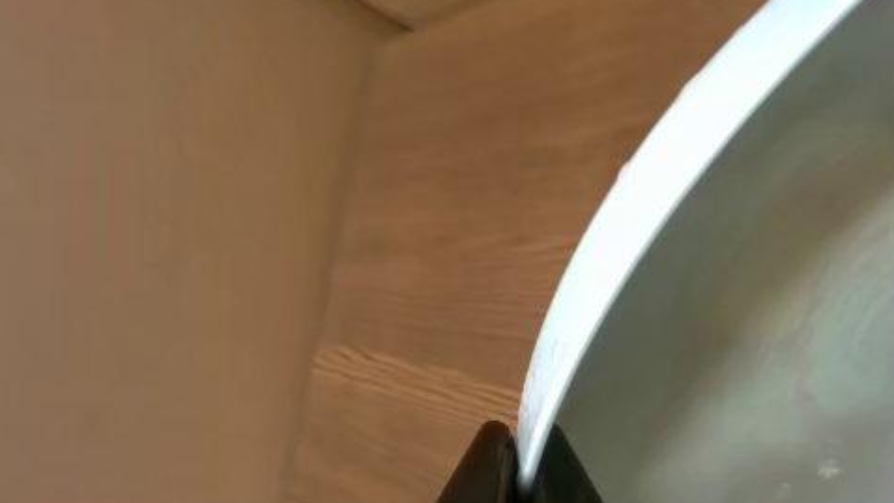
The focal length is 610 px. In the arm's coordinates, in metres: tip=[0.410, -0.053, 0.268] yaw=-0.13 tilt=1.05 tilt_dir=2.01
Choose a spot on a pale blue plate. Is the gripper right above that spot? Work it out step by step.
Pale blue plate: pixel (855, 277)
Where the gripper would land: (634, 458)
Error right in the image: about 0.039 m
Error up in the image: about 0.035 m
Image right, in the arm's axes = (cos(yaw), sin(yaw)) = (cos(-0.13), sin(-0.13)) = (0.992, -0.130)
Image up, in the arm's axes = (-sin(yaw), cos(yaw)) = (0.130, 0.992)
Move = error right * image right + error up * image up = 0.039 * (0.992, -0.130) + 0.035 * (0.130, 0.992) = (0.043, 0.030) m
Goal = tip + move = (0.410, -0.053) + (0.043, 0.030) = (0.453, -0.023) m
Length of the move = sqrt(0.043^2 + 0.030^2) = 0.052 m
Lined up (within 0.02 m)? 0.052 >= 0.02, so no
